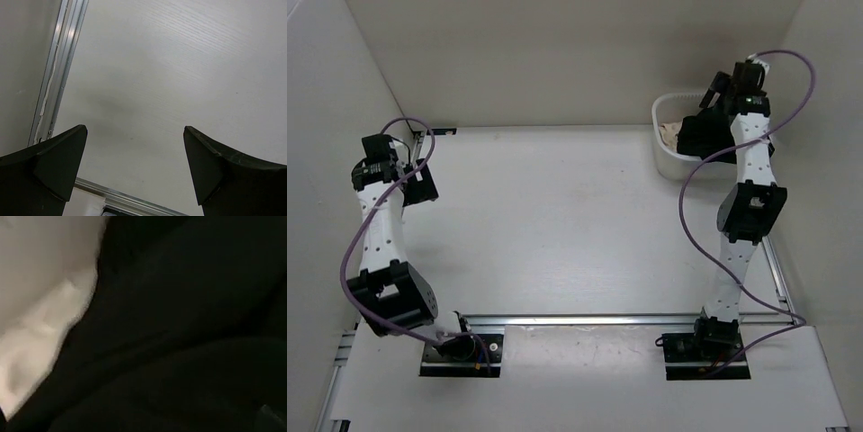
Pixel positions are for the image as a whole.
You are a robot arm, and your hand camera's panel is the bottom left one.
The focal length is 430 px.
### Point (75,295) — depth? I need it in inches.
Estimated at 13 inches.

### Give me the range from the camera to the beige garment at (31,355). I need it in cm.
I'd estimate 32 centimetres.

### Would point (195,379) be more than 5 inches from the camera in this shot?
yes

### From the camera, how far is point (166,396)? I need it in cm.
I'd estimate 17 centimetres.

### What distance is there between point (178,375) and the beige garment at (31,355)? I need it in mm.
My estimate is 175 millimetres.

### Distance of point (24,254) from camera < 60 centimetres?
yes

